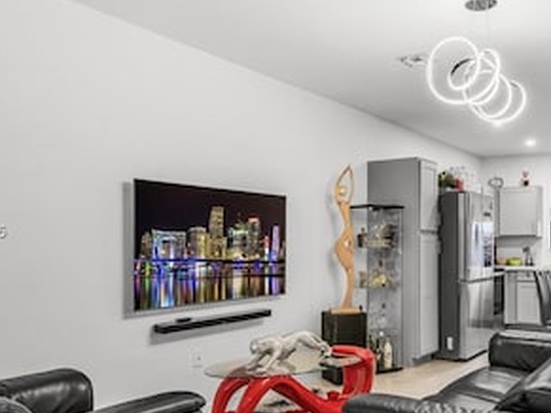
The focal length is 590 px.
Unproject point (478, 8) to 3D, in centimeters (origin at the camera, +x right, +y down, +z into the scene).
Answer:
(120, -117, 338)

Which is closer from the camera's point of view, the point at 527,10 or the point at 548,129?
the point at 527,10

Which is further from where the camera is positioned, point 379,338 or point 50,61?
point 379,338

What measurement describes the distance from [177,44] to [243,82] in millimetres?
681

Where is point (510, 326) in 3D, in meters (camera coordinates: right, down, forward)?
(3.47, 1.77, 8.17)

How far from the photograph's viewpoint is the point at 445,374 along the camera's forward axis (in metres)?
5.62

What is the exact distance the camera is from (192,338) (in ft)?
14.3

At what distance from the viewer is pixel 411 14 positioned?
11.8 ft

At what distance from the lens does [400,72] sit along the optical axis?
4.80 m

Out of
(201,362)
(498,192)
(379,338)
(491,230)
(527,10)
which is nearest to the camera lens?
(527,10)

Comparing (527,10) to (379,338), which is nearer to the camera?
(527,10)

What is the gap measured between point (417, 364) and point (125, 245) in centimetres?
356

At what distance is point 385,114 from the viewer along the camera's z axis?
6356 mm

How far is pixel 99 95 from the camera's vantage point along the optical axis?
389cm

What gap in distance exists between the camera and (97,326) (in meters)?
3.80

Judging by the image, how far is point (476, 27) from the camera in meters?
3.75

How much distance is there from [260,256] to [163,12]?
1.97 meters

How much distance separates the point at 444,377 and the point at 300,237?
6.43 feet

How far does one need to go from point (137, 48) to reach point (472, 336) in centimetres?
466

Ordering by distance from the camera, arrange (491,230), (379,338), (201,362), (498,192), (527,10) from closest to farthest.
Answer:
(527,10)
(201,362)
(379,338)
(491,230)
(498,192)

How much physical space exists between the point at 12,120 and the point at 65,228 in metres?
0.65

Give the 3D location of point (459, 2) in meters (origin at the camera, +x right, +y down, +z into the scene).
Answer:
(1.08, -1.19, 3.37)

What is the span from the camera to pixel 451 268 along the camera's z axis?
21.1 ft
